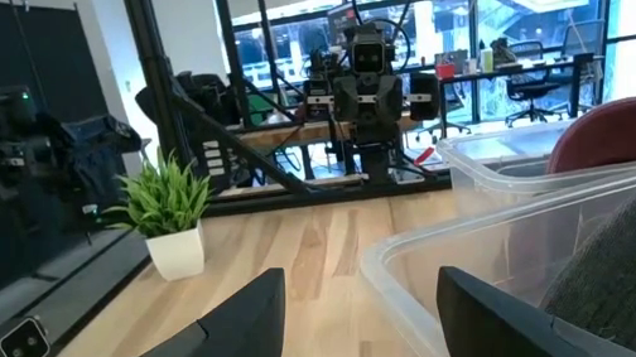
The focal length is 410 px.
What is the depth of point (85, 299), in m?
0.530
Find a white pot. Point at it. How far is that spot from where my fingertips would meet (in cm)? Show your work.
Where the fingertips would meet: pixel (370, 293), depth ~ 10.9 cm
White pot: pixel (177, 252), depth ~ 52.8 cm
Ahead = object depth - fingertip depth = 52.8 - 10.9 = 41.9 cm
Right of the fingertips ~ -20.9 cm
Down from the fingertips ~ 2.0 cm
Straight-line distance = sqrt(ahead**2 + right**2 + down**2) = sqrt(41.9**2 + (-20.9)**2 + 2.0**2) = 46.9 cm
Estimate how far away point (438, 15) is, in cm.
370.7
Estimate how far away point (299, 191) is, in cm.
74.8
